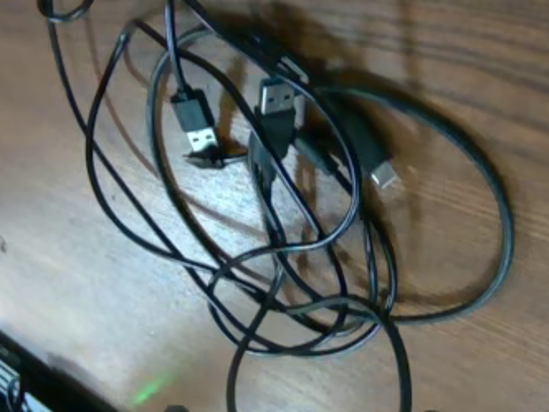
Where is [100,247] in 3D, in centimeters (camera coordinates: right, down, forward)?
(-11.4, 2.8, 36.0)

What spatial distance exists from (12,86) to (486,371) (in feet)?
1.038

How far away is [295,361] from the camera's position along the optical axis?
0.281 meters

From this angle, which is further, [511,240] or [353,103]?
[353,103]

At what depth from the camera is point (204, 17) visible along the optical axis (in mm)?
212

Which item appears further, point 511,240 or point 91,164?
point 91,164

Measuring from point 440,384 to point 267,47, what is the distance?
0.158 metres

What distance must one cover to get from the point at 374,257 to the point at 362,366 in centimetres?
6.6

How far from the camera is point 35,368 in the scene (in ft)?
1.703

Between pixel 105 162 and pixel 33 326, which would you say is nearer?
pixel 105 162

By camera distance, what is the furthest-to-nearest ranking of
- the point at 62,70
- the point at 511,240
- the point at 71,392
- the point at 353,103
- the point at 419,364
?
the point at 71,392
the point at 62,70
the point at 419,364
the point at 353,103
the point at 511,240

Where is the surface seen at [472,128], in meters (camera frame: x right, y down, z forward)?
(0.065, -0.026, 0.175)

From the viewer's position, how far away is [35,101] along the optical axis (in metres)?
0.337

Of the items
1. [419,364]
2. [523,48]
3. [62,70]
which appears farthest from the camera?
[62,70]

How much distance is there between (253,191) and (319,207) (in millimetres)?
36

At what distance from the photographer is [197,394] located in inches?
14.16

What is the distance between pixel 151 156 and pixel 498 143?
18.0 cm

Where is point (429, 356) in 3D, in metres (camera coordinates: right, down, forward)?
(0.066, 0.064, 0.223)

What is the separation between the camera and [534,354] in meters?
0.191

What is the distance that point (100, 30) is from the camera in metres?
0.274

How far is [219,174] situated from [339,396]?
128 millimetres

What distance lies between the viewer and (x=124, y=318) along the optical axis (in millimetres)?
378

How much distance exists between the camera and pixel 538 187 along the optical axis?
6.64 inches
